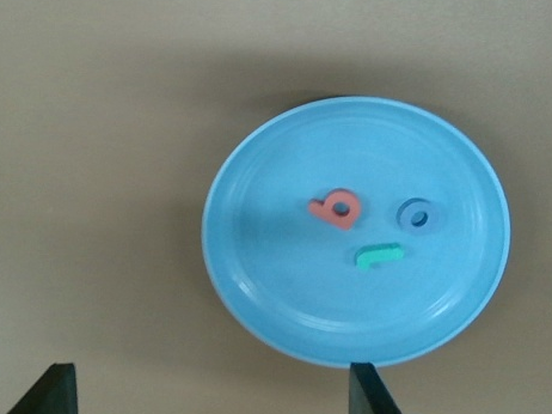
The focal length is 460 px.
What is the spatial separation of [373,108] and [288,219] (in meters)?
0.09

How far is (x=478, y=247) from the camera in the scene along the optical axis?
310 millimetres

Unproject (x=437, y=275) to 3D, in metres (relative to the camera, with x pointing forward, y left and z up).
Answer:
(0.326, -0.111, -0.047)

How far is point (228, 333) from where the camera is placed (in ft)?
1.22

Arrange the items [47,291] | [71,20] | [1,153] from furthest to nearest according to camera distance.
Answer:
[47,291], [1,153], [71,20]

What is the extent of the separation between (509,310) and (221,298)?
21.0 centimetres

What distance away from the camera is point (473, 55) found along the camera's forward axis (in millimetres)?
280

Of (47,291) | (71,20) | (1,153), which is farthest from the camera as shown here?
(47,291)

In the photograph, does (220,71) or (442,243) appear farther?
(442,243)

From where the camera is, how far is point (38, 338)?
0.40 metres

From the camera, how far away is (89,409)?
0.42 metres

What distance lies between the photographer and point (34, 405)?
11.9cm

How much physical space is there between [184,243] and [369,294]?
14.0 centimetres

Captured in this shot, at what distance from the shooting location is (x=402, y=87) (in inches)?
11.44

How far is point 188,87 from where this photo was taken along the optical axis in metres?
0.30

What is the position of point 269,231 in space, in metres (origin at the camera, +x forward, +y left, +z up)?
(0.327, 0.005, -0.017)

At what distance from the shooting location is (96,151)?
324mm

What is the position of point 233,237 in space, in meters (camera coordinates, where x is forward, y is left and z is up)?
(0.323, 0.030, -0.021)

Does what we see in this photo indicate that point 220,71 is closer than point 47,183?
Yes

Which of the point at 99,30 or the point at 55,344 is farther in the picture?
the point at 55,344

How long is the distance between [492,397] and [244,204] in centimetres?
24.7

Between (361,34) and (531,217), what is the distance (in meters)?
0.16

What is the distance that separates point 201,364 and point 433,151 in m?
0.25
